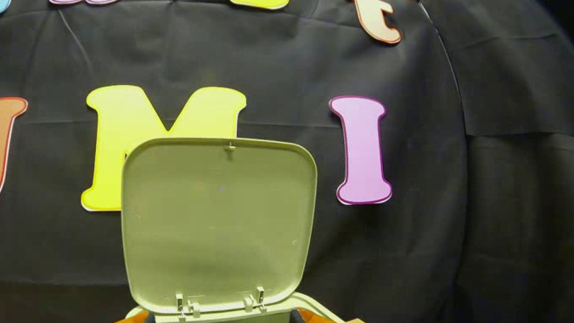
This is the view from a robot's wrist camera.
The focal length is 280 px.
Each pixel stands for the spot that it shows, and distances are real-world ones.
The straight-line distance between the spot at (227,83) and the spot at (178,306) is 20.6 inches.
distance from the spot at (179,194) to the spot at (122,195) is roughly 1.9 inches
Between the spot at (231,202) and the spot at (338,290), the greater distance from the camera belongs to the spot at (338,290).
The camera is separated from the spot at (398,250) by 26.4 inches.
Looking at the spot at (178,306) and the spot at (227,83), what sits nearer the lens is the spot at (178,306).
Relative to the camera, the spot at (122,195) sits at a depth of 7.4 inches.
